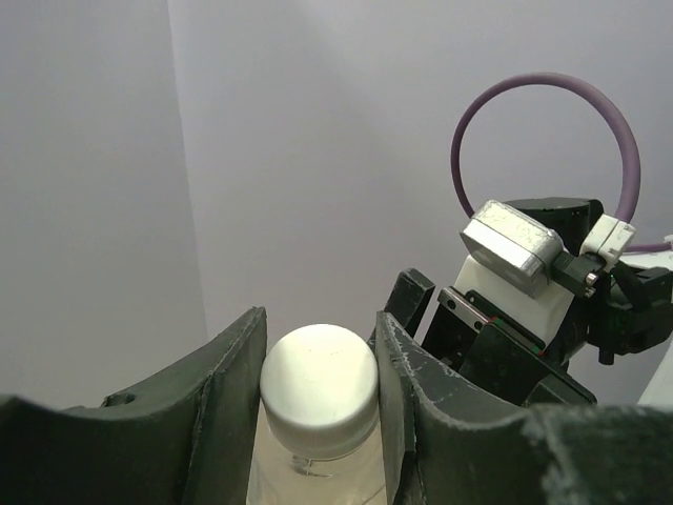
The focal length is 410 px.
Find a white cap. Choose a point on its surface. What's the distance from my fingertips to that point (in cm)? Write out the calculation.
Where the fingertips would meet: pixel (320, 323), depth ≈ 14.8 cm
White cap: pixel (319, 383), depth ≈ 12.5 cm
Ahead = object depth - fingertip depth = 12.5 - 14.8 = -2.3 cm
Right of the fingertips ≈ 0.1 cm
Down from the fingertips ≈ 1.4 cm
Total distance = √(ahead² + right² + down²) = √((-2.3)² + 0.1² + 1.4²) = 2.7 cm
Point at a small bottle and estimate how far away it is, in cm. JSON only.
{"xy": [317, 457], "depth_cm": 12.2}
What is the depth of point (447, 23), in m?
0.634
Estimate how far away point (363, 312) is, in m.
0.808
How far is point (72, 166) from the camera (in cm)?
65.9
